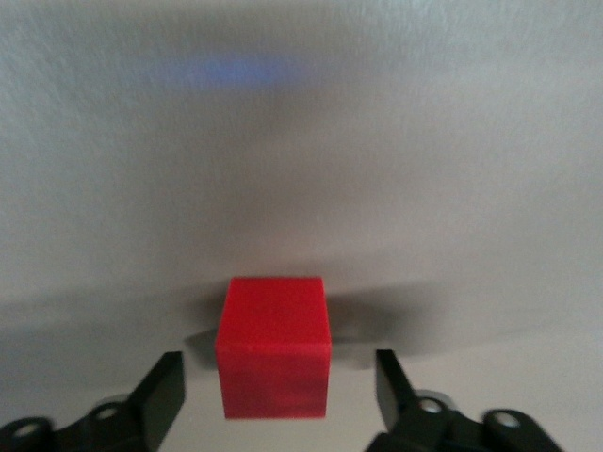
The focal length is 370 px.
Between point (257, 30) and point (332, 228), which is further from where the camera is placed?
point (332, 228)

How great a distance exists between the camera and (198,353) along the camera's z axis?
157mm

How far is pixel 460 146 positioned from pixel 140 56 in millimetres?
99

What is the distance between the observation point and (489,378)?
172 millimetres

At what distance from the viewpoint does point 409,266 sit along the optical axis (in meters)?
0.139

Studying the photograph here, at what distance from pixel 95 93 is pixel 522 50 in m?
0.123

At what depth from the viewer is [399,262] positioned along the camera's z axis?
137 mm

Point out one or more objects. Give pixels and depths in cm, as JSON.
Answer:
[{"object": "red cube", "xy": [275, 359], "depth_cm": 11.4}]

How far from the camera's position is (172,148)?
4.45 inches

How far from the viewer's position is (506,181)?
12.3cm

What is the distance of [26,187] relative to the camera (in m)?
0.117

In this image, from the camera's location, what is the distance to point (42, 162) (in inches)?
4.46

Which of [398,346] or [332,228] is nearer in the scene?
[332,228]

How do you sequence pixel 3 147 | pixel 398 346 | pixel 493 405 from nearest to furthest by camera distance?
1. pixel 3 147
2. pixel 398 346
3. pixel 493 405

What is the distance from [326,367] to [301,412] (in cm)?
2.4

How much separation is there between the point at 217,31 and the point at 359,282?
0.097 m

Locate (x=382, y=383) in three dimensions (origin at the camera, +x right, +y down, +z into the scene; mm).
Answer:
(30, 59, 137)

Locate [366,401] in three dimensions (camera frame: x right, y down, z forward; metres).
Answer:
(0.031, 0.085, 0.177)
